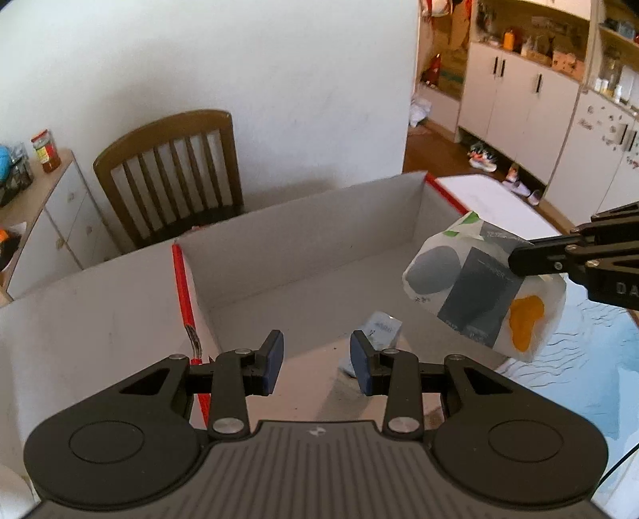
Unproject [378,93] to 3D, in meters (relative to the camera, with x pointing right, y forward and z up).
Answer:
(0.243, 1.005, 0.670)

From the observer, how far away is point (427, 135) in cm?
241.4

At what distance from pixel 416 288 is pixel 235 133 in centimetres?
93.4

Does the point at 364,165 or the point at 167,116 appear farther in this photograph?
the point at 364,165

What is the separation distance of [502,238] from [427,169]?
2.084m

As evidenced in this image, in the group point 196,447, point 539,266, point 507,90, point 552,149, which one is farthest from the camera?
point 507,90

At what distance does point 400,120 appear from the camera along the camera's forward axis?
3.716ft

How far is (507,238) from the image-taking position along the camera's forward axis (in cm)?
15.9

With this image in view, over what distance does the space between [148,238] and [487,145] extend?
2450mm

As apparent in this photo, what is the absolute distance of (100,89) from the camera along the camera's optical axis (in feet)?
1.996

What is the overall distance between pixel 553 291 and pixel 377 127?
113.8 cm

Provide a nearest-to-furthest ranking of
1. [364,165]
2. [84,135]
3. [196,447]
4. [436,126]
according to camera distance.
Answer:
[196,447] < [84,135] < [364,165] < [436,126]

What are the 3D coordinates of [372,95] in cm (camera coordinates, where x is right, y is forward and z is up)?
(21.9, 100.2, 65.8)

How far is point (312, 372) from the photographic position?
275 mm

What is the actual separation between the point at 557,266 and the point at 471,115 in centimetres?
253.3

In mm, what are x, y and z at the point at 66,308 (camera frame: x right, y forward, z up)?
(-368, 326, -62)

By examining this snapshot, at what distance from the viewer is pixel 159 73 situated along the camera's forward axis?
0.672 m

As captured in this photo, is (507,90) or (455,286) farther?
(507,90)

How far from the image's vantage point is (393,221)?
1.144 ft

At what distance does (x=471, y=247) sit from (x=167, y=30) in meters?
0.952

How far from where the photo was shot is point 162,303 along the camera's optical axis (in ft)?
1.095

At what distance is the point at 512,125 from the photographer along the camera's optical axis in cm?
166.7

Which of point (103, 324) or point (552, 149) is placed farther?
point (552, 149)
